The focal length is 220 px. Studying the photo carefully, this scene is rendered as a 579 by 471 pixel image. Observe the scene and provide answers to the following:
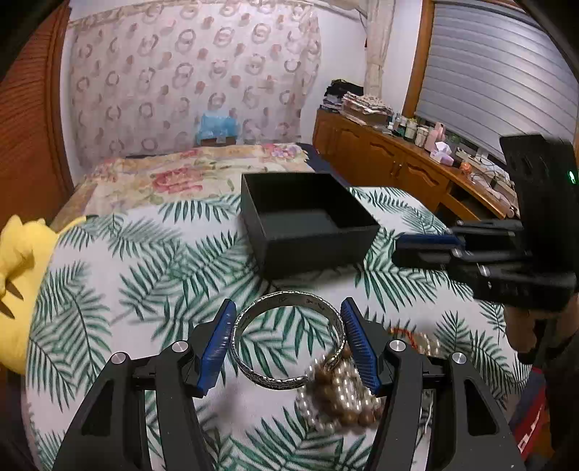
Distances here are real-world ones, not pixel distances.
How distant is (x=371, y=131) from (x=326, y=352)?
1679mm

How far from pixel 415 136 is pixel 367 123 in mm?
408

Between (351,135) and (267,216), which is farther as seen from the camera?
(351,135)

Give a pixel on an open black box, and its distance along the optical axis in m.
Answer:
(308, 225), 0.302 m

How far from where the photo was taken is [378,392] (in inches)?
2.45

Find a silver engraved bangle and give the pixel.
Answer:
[253,370]

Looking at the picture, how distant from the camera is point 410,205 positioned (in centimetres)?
41.2

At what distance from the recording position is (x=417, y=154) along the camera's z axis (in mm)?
1138

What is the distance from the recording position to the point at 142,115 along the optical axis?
4.376ft

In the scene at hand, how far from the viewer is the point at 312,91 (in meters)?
1.810

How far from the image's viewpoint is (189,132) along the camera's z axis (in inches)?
64.99

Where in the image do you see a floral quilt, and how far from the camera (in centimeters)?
[188, 178], 95.1 centimeters

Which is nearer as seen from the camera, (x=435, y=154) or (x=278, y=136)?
(x=435, y=154)

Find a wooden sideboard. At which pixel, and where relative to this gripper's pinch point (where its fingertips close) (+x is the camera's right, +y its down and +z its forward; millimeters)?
(398, 159), offset (734, -616, 1154)

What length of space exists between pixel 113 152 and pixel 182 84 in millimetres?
851

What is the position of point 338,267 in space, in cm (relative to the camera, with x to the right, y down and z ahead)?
(5.7, 2.4, 25.3)

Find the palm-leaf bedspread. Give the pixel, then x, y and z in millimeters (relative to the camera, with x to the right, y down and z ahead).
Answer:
(145, 275), at (-152, 31, 199)

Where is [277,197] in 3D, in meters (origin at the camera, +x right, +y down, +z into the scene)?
(-0.016, -0.067, 0.301)

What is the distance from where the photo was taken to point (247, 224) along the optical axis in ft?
0.848

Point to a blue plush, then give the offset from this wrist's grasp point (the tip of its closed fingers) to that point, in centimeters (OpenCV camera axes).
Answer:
(217, 127), offset (-62.3, -107.4, 154.2)

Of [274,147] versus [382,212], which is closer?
[382,212]

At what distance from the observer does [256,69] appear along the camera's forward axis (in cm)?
147.8

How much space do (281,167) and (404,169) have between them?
0.808 metres
